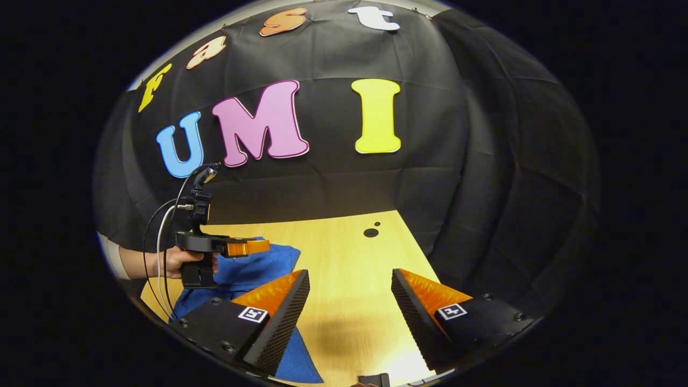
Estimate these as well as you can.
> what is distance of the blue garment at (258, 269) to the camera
~429 mm
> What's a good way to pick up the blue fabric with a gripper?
Pinch a loose edge or fold of the fabric gently and lift it slowly.
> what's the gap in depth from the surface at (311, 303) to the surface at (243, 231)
~327 mm
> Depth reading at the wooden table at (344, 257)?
~495 mm
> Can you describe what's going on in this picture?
A fisheye view looks past two gripper jaws at a light wooden table with a blue cloth on it, while a hand on the left holds another gripper-like device. Behind the table hangs a dark curtain decorated with large colorful letters.
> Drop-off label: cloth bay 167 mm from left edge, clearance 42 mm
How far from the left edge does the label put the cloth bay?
167 mm
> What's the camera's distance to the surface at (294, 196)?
~655 mm
